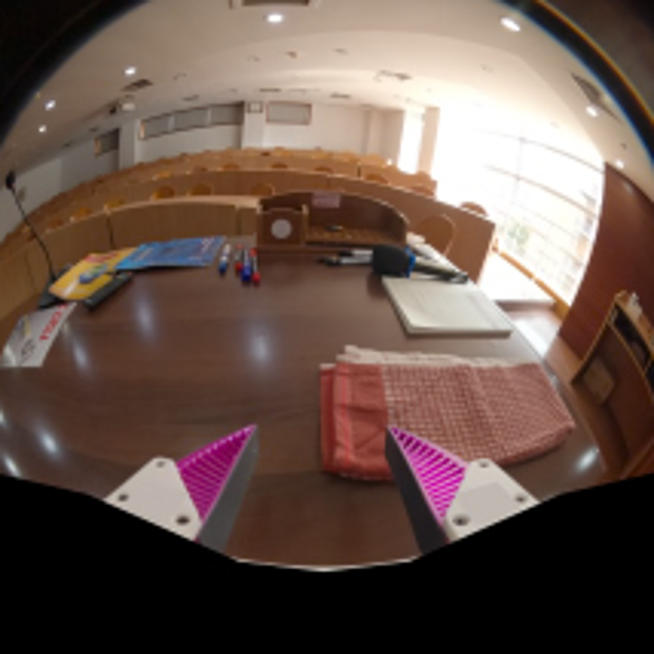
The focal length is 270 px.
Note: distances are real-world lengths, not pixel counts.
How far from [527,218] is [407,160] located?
317.7 cm

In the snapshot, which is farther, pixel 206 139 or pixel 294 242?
pixel 206 139

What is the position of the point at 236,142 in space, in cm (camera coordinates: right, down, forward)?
(-227.2, -470.4, 528.5)

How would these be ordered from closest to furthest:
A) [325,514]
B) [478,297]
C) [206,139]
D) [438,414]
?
[325,514] → [438,414] → [478,297] → [206,139]

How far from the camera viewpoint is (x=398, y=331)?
427mm

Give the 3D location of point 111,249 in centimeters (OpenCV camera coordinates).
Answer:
(-227.0, -83.1, 202.0)

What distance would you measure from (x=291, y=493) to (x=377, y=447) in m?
0.094

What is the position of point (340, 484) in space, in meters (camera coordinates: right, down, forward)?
(0.014, 0.151, 0.224)

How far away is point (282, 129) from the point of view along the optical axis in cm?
522.0

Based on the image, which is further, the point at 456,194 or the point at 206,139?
the point at 206,139

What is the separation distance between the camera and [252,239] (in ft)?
2.292

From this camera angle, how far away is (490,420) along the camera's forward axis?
270 mm

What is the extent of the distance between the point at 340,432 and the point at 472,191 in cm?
544.5

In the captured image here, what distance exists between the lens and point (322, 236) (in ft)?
2.177

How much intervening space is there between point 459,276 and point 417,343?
330 millimetres

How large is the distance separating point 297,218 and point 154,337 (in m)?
0.425

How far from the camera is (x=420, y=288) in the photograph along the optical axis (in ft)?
1.771

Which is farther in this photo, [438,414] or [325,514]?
[438,414]

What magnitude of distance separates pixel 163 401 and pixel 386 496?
271mm

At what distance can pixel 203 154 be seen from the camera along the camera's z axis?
456.3cm

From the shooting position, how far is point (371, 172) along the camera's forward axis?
3326 mm

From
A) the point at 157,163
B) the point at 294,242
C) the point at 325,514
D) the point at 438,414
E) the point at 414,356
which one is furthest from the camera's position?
the point at 157,163

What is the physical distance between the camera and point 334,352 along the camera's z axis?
1.227 feet
